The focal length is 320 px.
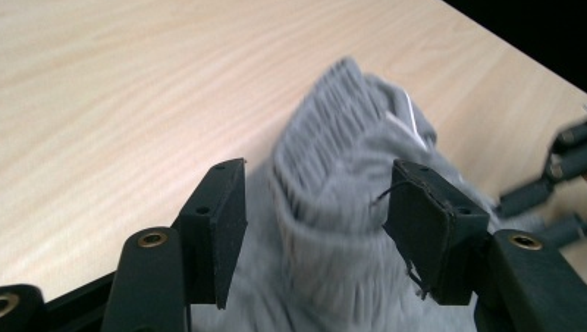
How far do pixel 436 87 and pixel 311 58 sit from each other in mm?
133

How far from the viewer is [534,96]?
0.364 m

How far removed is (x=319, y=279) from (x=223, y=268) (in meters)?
0.095

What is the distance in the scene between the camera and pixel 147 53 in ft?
0.848

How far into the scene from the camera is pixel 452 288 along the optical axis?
73 mm

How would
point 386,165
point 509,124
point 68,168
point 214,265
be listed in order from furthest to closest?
point 509,124
point 386,165
point 68,168
point 214,265

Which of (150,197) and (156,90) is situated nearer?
(150,197)

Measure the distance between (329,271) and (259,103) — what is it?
0.148m

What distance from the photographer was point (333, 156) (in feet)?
0.731

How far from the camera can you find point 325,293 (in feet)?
0.519

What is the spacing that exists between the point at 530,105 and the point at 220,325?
1.276ft

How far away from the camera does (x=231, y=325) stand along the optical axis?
5.36 inches

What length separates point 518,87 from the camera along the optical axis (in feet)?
1.201

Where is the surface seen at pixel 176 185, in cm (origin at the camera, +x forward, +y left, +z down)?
(20.1, 7.4, 1.3)

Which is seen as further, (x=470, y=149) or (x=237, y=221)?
(x=470, y=149)

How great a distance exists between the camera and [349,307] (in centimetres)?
16.2

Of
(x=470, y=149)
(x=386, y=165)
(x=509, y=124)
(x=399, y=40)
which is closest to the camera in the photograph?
(x=386, y=165)

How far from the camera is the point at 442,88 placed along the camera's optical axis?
0.329 meters

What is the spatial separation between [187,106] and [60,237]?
0.383 feet

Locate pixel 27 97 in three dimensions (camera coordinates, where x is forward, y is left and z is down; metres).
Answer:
(0.210, 0.177, -0.045)

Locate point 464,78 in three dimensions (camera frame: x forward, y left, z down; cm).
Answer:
(34.9, -18.7, -9.6)

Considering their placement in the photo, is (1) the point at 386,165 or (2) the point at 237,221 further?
(1) the point at 386,165

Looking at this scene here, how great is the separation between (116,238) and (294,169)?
0.109 metres
